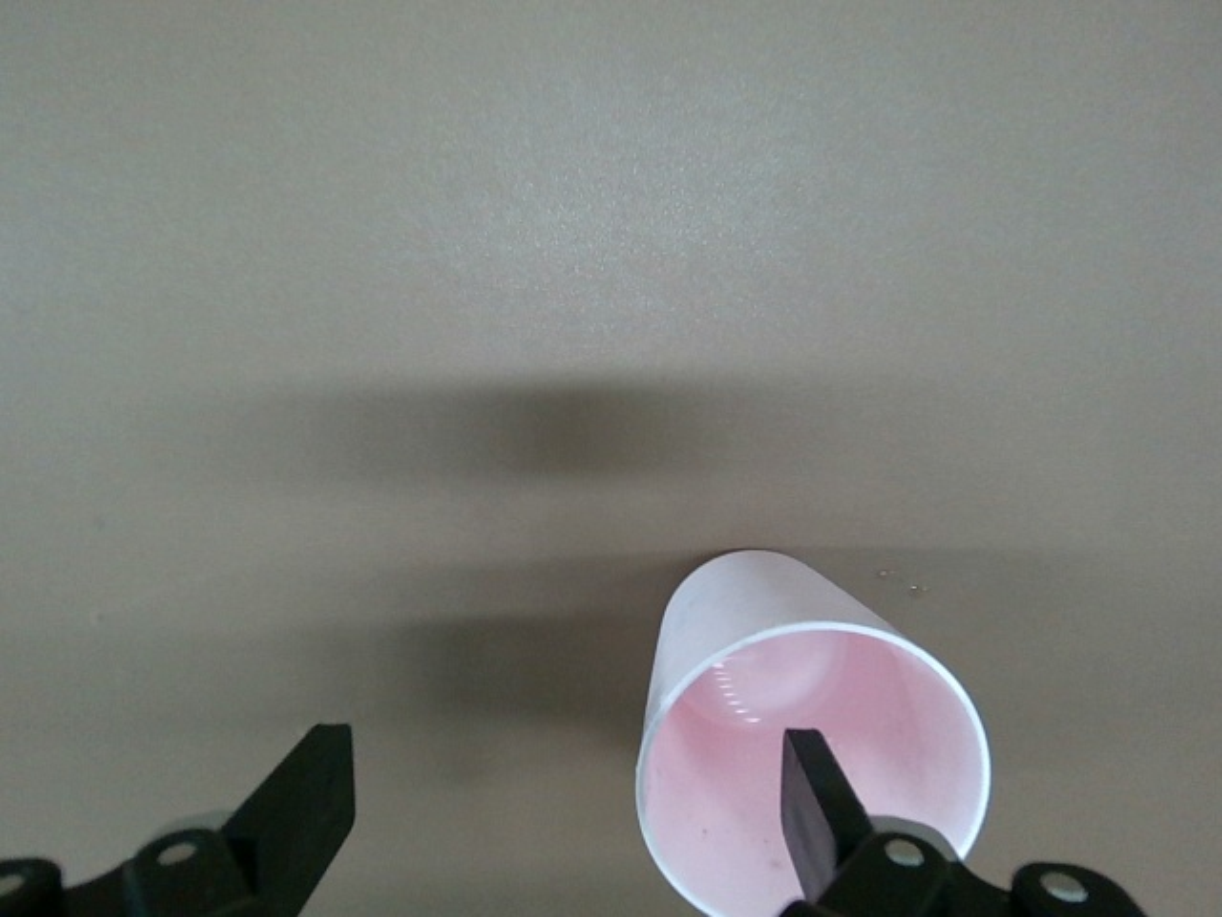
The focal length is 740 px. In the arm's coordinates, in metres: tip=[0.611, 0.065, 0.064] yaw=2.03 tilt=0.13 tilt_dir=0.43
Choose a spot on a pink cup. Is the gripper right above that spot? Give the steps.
Pink cup: at (718, 715)
Where the gripper would land: (585, 614)
Gap right in the image ≈ 0.042 m
Gap up in the image ≈ -0.031 m
Image right, in the arm's axes = (cos(yaw), sin(yaw)) = (cos(2.03), sin(2.03)) = (-0.443, 0.896)
Image up, in the arm's axes = (-sin(yaw), cos(yaw)) = (-0.896, -0.443)
Move = gap right * image right + gap up * image up = 0.042 * (-0.443, 0.896) + (-0.031) * (-0.896, -0.443) = (0.009, 0.051) m
Target = tip + move = (0.611, 0.065) + (0.009, 0.051) = (0.620, 0.116) m
Length of the move = sqrt(0.009^2 + 0.051^2) = 0.052 m
Lined up (within 0.02 m)? 0.052 >= 0.02, so no
